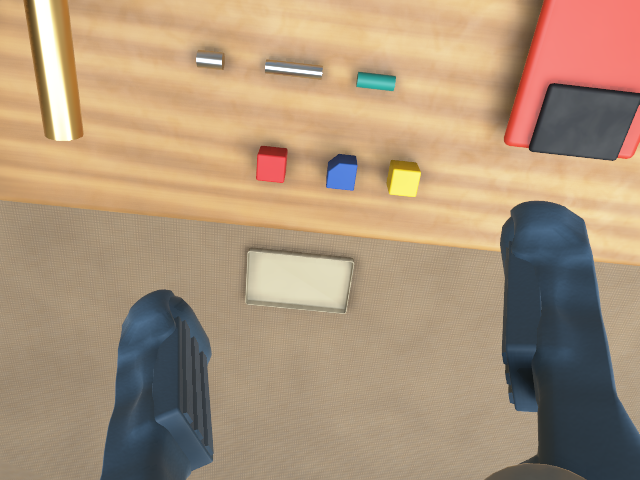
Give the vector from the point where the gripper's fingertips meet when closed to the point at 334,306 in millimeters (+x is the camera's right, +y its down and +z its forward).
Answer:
(47, 229, 1712)

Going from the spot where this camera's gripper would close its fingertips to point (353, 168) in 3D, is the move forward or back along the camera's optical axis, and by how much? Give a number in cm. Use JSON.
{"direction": "forward", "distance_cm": 58.7}

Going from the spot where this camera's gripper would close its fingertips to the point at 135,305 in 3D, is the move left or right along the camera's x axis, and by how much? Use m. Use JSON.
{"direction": "left", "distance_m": 0.048}

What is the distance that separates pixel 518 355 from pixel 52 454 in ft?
8.698

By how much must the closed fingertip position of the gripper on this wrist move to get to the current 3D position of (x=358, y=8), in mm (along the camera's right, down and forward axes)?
(43, -305, 526)

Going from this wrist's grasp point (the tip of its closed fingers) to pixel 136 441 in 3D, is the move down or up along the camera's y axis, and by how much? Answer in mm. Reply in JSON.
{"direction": "down", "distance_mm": 25}

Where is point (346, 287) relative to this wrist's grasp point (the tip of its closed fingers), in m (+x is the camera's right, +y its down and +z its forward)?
(0.088, 0.157, 1.671)

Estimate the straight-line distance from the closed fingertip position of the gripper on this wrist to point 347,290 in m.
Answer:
1.687

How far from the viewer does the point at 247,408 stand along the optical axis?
6.867ft

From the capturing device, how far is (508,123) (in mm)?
676

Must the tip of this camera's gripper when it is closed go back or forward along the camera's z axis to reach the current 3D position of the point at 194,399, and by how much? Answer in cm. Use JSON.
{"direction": "back", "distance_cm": 2.0}

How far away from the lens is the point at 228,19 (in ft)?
2.155

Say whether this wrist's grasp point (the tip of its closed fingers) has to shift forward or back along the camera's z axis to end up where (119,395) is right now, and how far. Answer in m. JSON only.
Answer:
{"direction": "back", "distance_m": 0.020}

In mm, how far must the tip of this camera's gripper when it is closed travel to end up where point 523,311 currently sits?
46

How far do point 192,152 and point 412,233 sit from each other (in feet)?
1.170

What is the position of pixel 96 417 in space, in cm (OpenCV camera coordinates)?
(-93.5, 74.2, 213.2)

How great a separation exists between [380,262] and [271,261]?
1.225 feet

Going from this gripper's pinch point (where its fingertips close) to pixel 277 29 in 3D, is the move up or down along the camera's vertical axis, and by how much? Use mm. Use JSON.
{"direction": "up", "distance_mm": 284}

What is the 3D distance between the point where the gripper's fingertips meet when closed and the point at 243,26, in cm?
61.9

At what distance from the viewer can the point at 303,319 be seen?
1868mm
